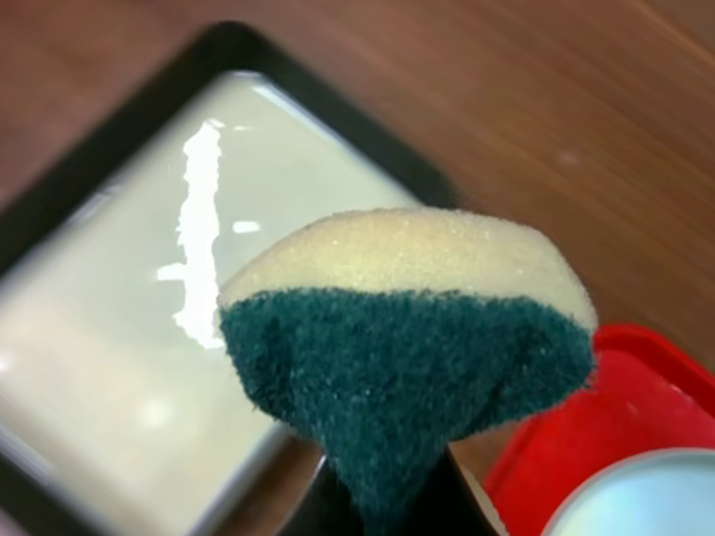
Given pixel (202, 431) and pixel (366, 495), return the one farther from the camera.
pixel (202, 431)
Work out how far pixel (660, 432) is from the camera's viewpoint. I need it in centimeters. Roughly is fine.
30 cm
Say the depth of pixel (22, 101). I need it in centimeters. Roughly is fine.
32 cm
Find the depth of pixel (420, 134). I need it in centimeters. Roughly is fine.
34 cm
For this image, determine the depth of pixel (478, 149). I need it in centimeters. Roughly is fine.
34 cm
